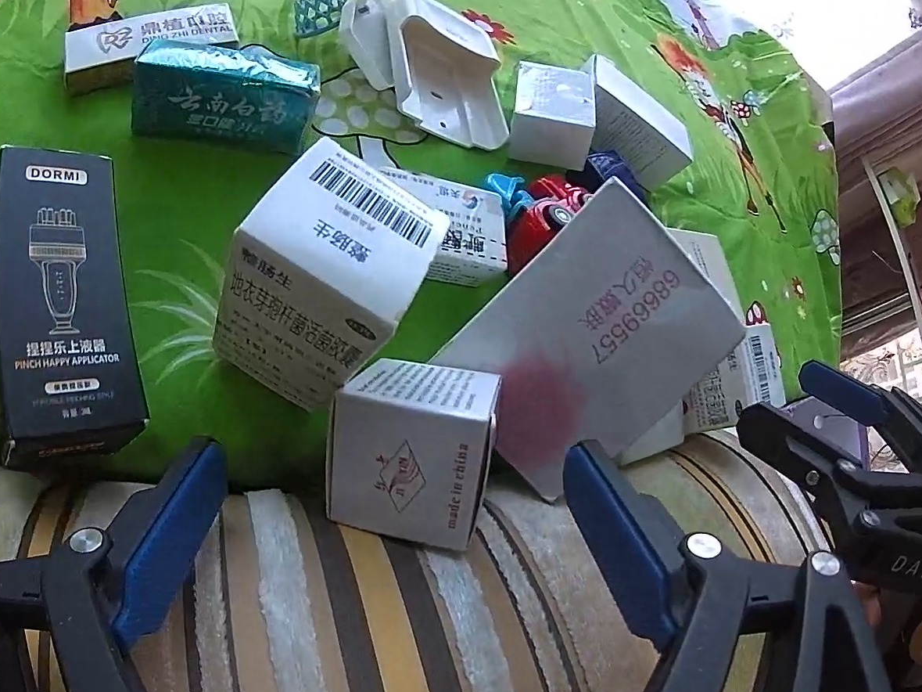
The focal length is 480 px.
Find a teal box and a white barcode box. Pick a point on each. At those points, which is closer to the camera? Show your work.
Teal box: at (223, 102), depth ≈ 15.3 cm
White barcode box: at (324, 270), depth ≈ 9.8 cm
Compare the depths: 9.8 < 15.3
Answer: white barcode box
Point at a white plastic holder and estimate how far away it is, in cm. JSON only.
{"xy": [442, 82], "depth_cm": 22.6}
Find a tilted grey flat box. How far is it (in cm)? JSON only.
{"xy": [598, 333], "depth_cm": 13.4}
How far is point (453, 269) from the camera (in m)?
0.181
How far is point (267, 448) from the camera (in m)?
0.150
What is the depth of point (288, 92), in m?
0.156
